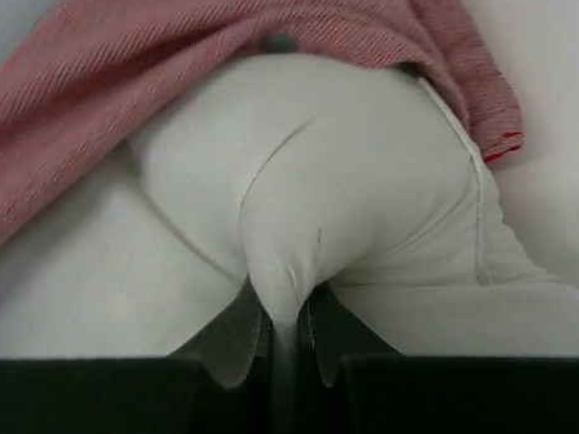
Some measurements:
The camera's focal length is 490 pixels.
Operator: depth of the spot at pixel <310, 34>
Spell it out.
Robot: one hundred fifty millimetres
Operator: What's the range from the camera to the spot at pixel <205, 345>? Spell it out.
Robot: eighty-four millimetres
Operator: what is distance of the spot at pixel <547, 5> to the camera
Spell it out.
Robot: two hundred thirty-seven millimetres
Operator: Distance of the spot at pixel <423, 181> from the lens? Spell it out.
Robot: one hundred thirty-five millimetres
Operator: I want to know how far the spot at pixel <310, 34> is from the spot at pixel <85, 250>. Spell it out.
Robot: one hundred millimetres
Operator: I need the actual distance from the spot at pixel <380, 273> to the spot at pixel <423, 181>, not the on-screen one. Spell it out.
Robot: twenty-eight millimetres
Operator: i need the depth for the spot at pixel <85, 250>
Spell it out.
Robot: one hundred sixty millimetres
